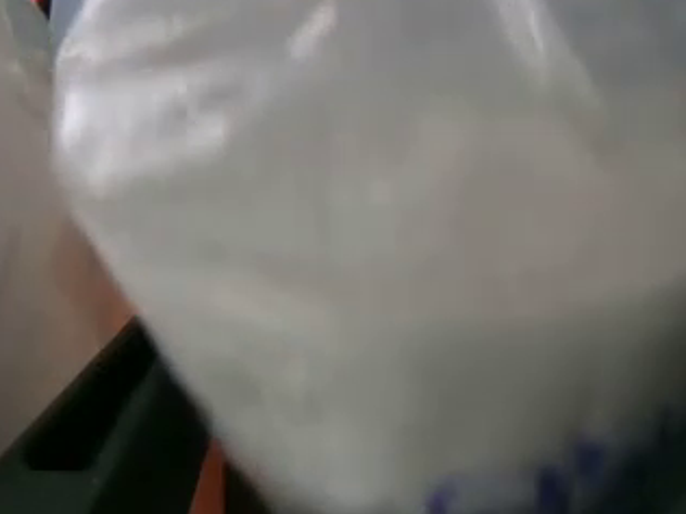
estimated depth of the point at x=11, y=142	15.8 centimetres
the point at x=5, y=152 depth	15.6 centimetres
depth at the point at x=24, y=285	15.4 centimetres
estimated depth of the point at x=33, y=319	15.4 centimetres
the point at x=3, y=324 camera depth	14.6 centimetres
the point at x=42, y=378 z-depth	15.3 centimetres
